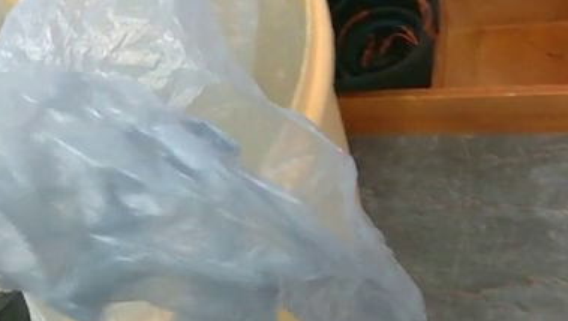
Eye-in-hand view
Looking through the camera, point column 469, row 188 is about 449 mm away.
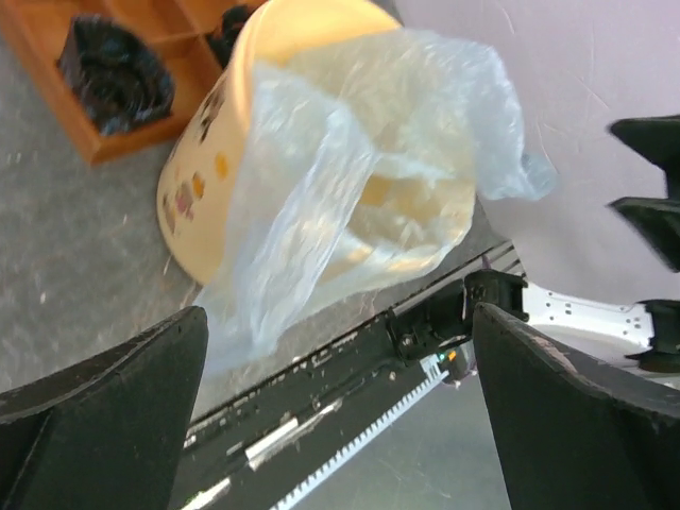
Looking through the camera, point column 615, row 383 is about 83 mm away.
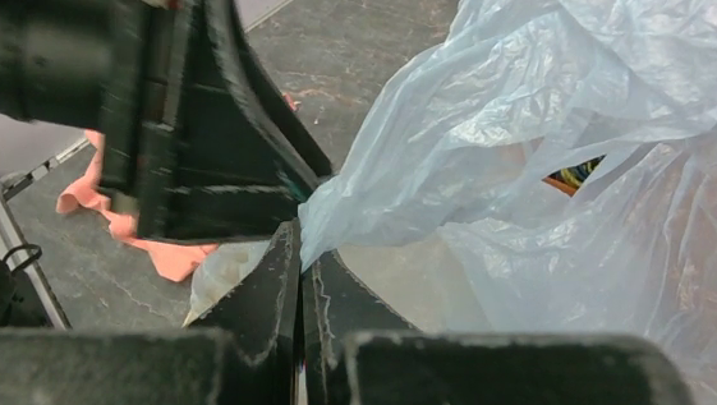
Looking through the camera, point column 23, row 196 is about 713 mm away.
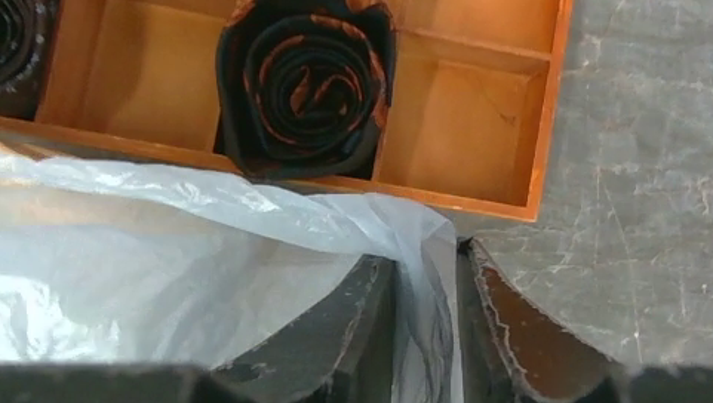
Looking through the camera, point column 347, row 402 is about 69 mm away.
